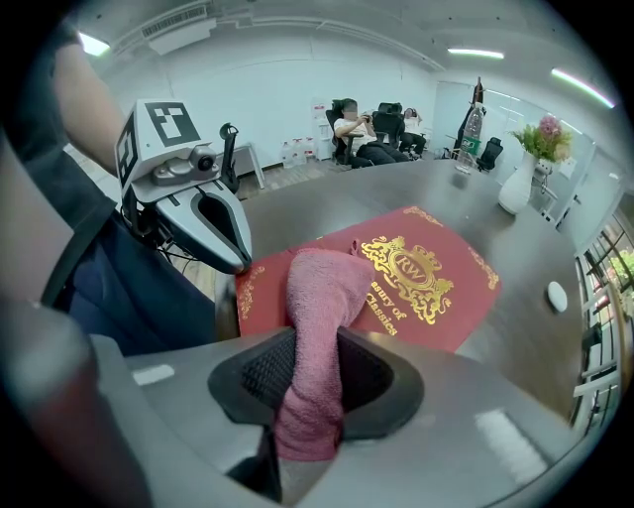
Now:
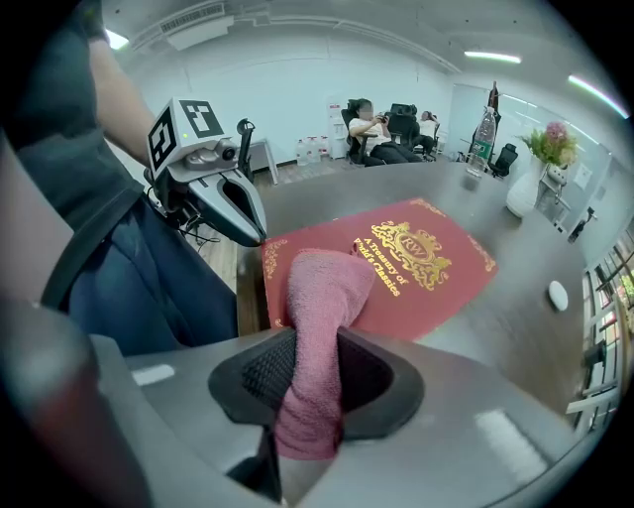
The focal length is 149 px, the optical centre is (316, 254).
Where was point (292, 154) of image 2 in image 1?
[278, 157]
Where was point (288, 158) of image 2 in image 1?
[274, 161]
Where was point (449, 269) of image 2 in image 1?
[451, 293]
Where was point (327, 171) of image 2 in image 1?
[314, 173]
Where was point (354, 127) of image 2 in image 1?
[339, 127]
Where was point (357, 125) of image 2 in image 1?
[342, 125]
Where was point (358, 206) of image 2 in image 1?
[345, 216]
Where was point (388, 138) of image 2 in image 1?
[374, 137]
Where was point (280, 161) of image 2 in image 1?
[266, 164]
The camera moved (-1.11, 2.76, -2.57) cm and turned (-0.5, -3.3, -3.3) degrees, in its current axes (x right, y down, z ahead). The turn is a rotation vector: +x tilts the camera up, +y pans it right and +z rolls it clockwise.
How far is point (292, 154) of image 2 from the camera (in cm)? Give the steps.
Match in image 1: (278, 157)
Lens distortion: too large to triangulate
Depth ≈ 267.2 cm
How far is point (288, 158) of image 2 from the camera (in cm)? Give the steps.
Match in image 1: (274, 161)
Lens distortion: too large to triangulate
Depth ≈ 269.9 cm
